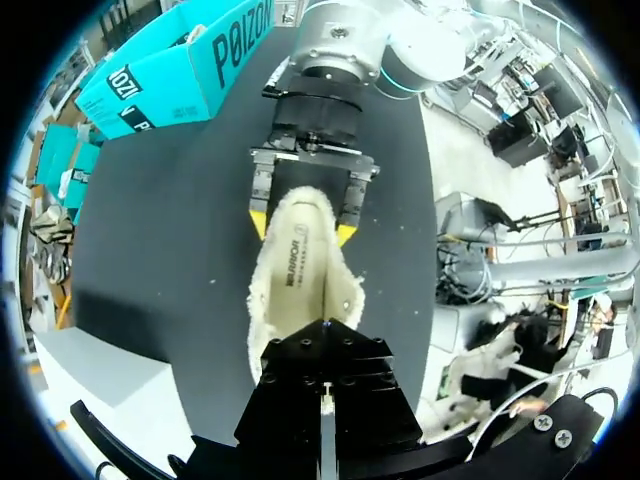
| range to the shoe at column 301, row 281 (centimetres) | 22.8 |
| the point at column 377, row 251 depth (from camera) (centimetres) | 28.2 |
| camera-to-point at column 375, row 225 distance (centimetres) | 28.7 |
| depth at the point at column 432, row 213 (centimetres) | 31.6 |
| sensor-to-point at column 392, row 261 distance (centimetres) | 28.5 |
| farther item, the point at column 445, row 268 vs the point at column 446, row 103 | point at column 446, row 103 |
